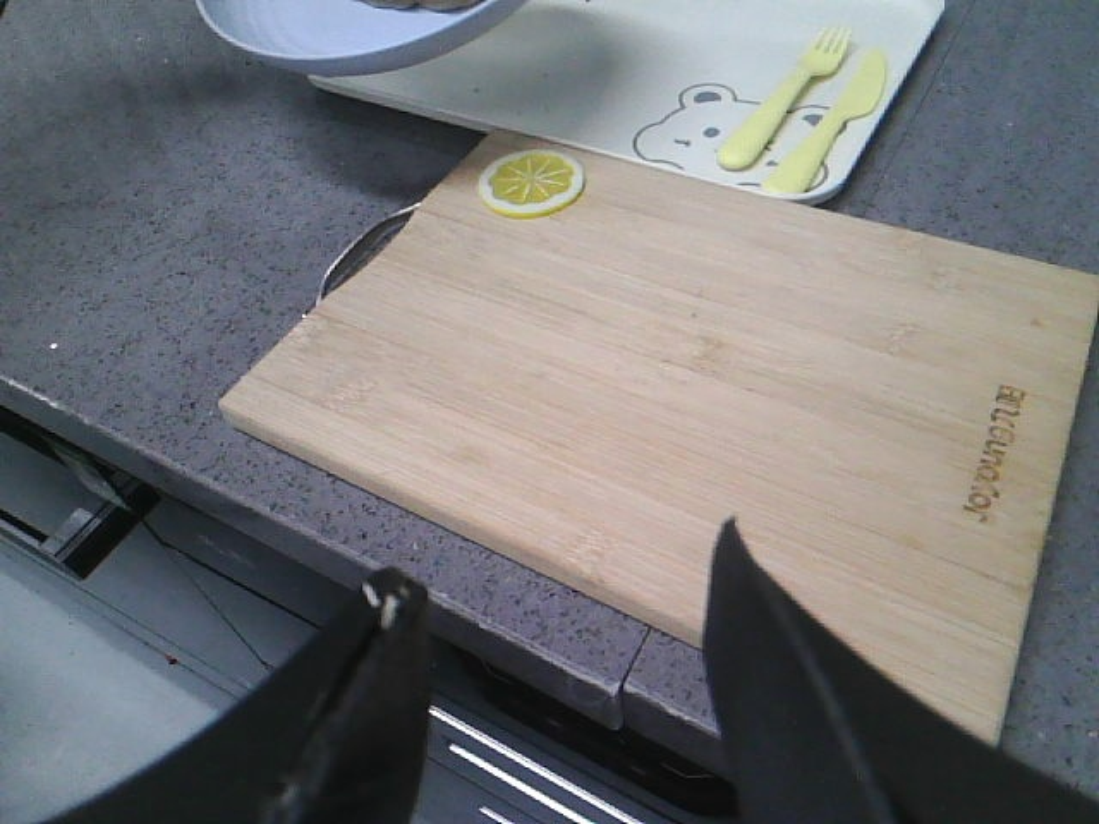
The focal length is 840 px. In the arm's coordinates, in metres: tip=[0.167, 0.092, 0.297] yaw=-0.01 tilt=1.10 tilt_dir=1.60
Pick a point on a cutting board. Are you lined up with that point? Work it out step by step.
Cutting board: at (636, 368)
Going straight down, the gripper lands: below the image
Error right in the image ≈ 0.023 m
Error up in the image ≈ 0.207 m
Image right, in the arm's axes = (cos(yaw), sin(yaw)) = (cos(-0.01), sin(-0.01)) = (1.000, -0.010)
Image up, in the arm's axes = (-sin(yaw), cos(yaw)) = (0.010, 1.000)
Move = error right × image right + error up × image up = 0.023 × (1.000, -0.010) + 0.207 × (0.010, 1.000) = (0.025, 0.207) m
Goal = tip + move = (0.167, 0.092) + (0.025, 0.207) = (0.192, 0.299) m
Distance to move = √(0.025² + 0.207²) = 0.209 m
Lined up (within 0.02 m)? 0.209 ≥ 0.02, so no
